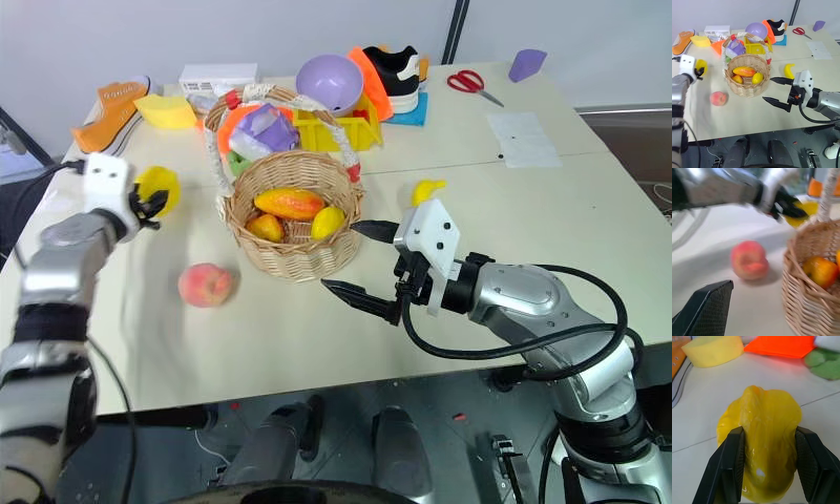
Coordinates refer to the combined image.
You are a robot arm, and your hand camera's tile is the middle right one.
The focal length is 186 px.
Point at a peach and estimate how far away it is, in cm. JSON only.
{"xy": [749, 260], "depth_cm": 29.5}
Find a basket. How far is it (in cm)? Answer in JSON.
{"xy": [835, 319], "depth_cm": 17.3}
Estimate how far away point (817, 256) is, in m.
0.307
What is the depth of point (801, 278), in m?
0.191
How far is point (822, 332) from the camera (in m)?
0.198
